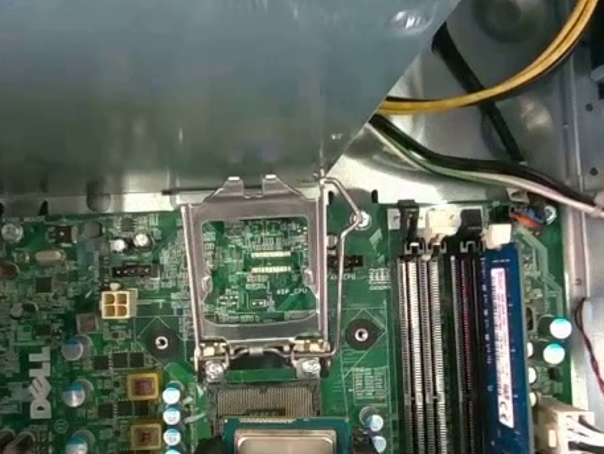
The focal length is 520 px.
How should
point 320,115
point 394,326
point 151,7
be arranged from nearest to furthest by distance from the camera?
point 151,7 → point 320,115 → point 394,326

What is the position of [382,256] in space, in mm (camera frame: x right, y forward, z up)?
(30, 203, -11)

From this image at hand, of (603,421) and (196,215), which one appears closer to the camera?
(196,215)

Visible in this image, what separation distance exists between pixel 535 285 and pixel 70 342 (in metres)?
0.179

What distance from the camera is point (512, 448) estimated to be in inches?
7.01

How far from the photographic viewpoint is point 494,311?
0.187 meters

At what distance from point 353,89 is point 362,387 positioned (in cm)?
13.0

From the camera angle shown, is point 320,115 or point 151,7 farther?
point 320,115

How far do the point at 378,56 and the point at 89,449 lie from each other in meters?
0.173

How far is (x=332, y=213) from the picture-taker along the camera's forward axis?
0.665 ft

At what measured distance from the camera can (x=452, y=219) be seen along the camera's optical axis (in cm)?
19.1

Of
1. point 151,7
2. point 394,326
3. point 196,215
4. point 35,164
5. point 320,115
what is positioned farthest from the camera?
point 394,326

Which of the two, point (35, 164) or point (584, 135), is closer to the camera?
point (35, 164)

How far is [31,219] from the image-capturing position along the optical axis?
0.625 feet

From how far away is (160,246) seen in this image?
0.195 m

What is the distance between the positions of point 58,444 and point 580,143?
0.235m

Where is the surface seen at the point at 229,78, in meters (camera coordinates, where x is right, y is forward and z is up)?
(-0.013, 0.093, 0.026)

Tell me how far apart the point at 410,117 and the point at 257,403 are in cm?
12.9

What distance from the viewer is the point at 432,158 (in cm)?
20.0

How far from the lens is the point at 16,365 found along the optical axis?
18.5cm

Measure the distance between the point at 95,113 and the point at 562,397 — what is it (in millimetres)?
196

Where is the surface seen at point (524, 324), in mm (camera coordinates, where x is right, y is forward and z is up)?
(71, 172, -31)

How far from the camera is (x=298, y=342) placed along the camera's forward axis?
19.3 cm
